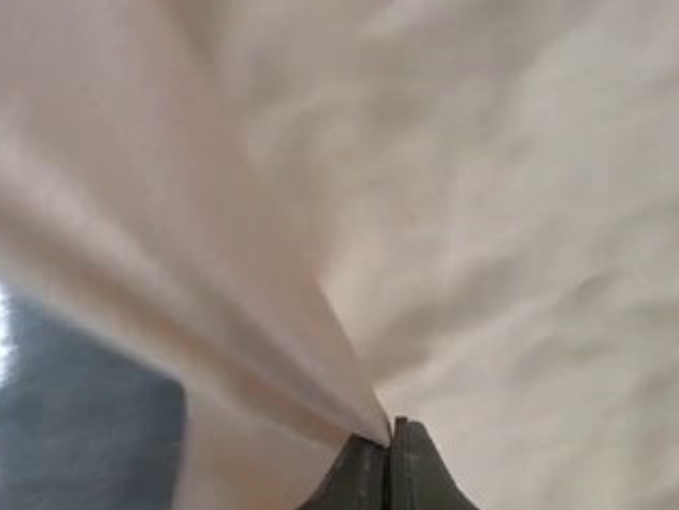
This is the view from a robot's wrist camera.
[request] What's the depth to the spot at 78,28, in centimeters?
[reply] 18.9 centimeters
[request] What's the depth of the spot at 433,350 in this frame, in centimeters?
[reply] 21.8 centimeters
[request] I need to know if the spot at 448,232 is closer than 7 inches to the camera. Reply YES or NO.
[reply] NO
